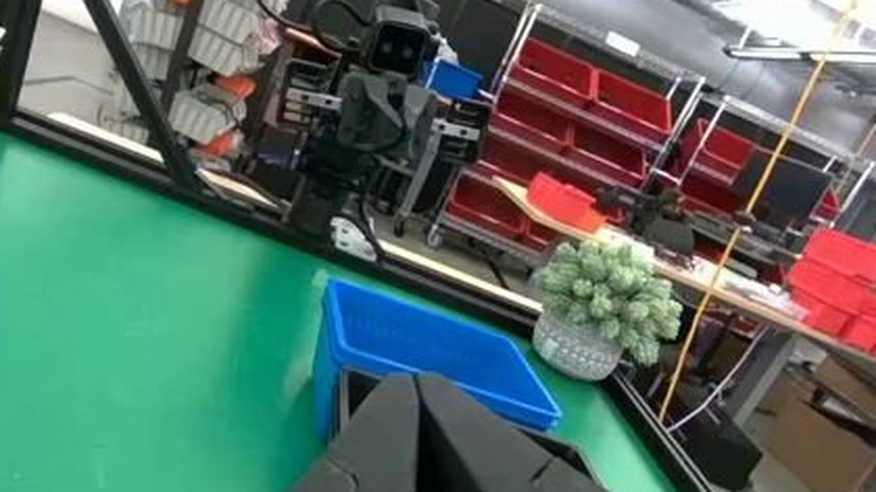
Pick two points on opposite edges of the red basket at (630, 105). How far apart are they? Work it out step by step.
Real span ~ 51.5 cm
Edge pixels: (597, 93), (671, 123)
Span in pixels = sqrt((671 - 597)**2 + (123 - 93)**2) = 80 px
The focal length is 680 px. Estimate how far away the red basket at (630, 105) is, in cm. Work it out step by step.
Distance = focal length * real span / span in pixels = 680 * 51.5 / 80 = 437.8 cm
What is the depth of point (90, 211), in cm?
60.9
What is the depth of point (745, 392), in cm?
305.2
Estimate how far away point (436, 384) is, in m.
0.100
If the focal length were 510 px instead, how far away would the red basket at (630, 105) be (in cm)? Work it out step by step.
Distance = focal length * real span / span in pixels = 510 * 51.5 / 80 = 328.3 cm
